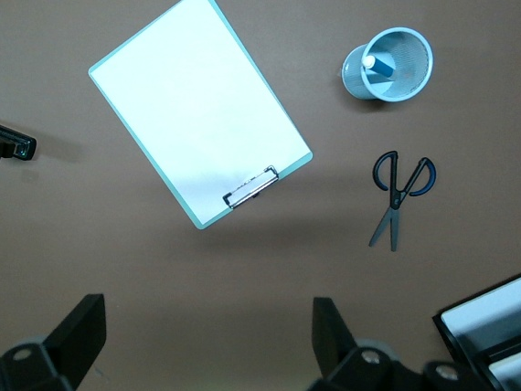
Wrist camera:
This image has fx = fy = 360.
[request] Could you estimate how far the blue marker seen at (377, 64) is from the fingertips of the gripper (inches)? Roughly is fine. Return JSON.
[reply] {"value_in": 16}
